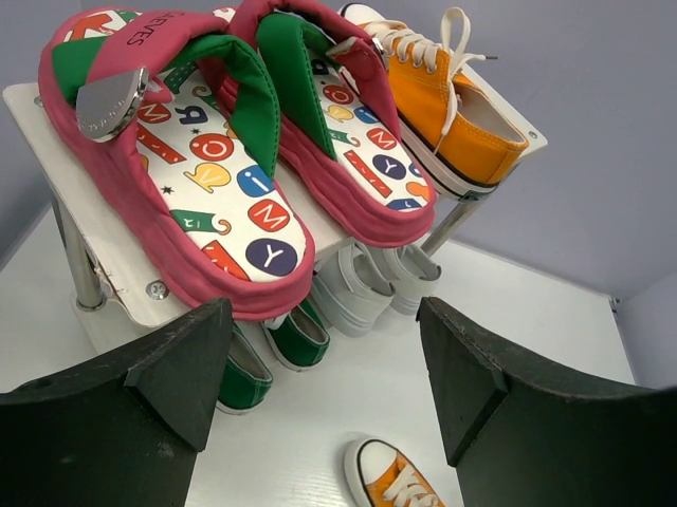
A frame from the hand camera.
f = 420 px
Compare the depth of the flip-flops at <212, 158> and the point at <89, 316>. Which is farther? Tell me briefly.
The farther one is the point at <89, 316>.
Estimate, in the real 3D scene, the distance from the point at <66, 280> to the point at <243, 95>. Tell me briefly.
Best guess: 43.0 cm.
Which of the point at <86, 256> or the point at <330, 216> is the shorter distance from the camera? Tell me briefly.
It's the point at <330, 216>.
